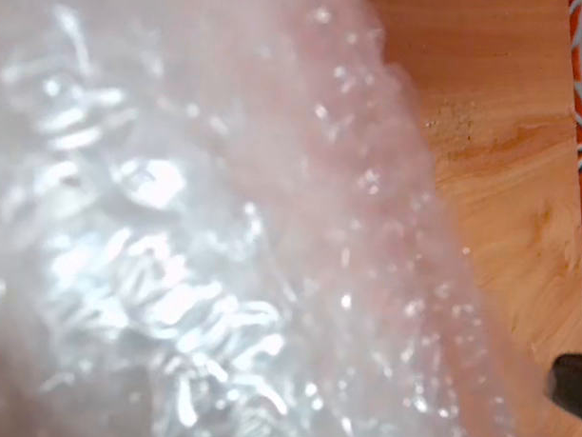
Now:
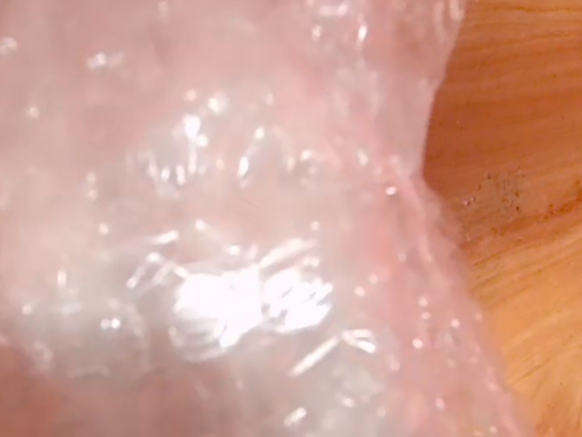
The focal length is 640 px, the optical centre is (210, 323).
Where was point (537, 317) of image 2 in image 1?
[480, 242]
